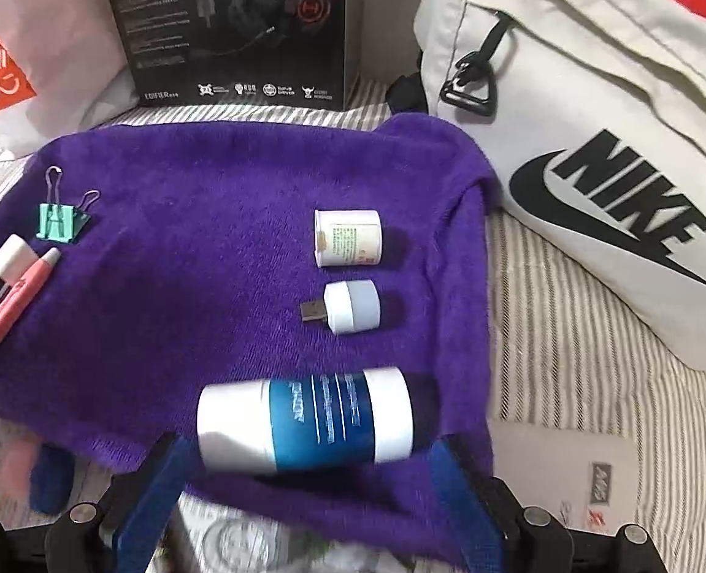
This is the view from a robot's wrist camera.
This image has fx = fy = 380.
Question: What is the depth value of the white Nike bag at pixel (602,167)? Use a full sentence. (Use n/a if it's out of view.)
Answer: In camera coordinates, the white Nike bag at pixel (602,167) has a depth of 16.6 cm.

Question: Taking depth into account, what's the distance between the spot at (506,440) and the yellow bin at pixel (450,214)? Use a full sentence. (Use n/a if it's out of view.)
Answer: n/a

Question: Taking depth into account, what's the distance between the spot at (554,307) and the spot at (34,521)? Use a full sentence.
Answer: The spot at (34,521) lies at a distance from the spot at (554,307) of about 31.2 cm.

Question: Give the pixel coordinates of the white USB light. (Use n/a if it's out of view.)
Answer: (353,307)

Question: Checking: how far is the spot at (613,290) from my camera right now? Use a full sentence.
Answer: The camera is separated from the spot at (613,290) by 20.8 cm.

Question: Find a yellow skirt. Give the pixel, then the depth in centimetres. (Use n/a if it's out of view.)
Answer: n/a

Question: Point to a small white bottle, then give the depth in centimetres. (Use n/a if it's out of view.)
Answer: (347,239), 18.1 cm

Question: how much deeper in the frame is the spot at (428,123) than the blue-and-white cylinder bottle at pixel (307,418)
Use a full sentence. (Use n/a if it's out of view.)
Answer: The offset in depth of the spot at (428,123) relative to the blue-and-white cylinder bottle at pixel (307,418) is 10.3 cm.

